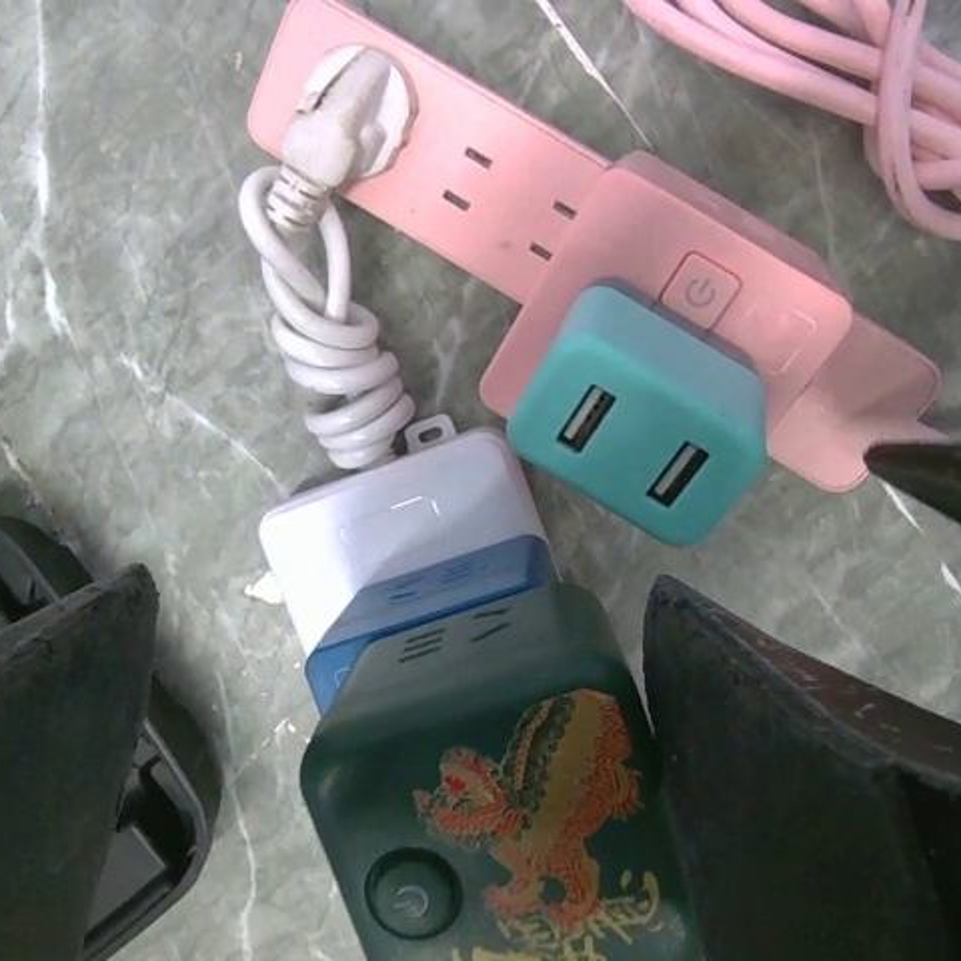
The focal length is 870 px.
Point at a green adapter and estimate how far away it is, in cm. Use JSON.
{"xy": [487, 801], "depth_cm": 13.2}
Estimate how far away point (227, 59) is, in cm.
27.0
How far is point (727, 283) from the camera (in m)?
0.172
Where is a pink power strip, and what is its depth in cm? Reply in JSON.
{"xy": [469, 169], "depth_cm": 23.3}
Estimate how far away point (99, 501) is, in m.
0.291
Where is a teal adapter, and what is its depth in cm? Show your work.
Position in the image: (639, 413)
Opposite edges: (545, 355), (754, 481)
Apparent size = √((754 - 545)² + (481 - 355)²) = 244 px
Physical size ≈ 4.0 cm
Depth = focal length × physical size / apparent size = 870 × 4.0 / 244 = 14.3 cm
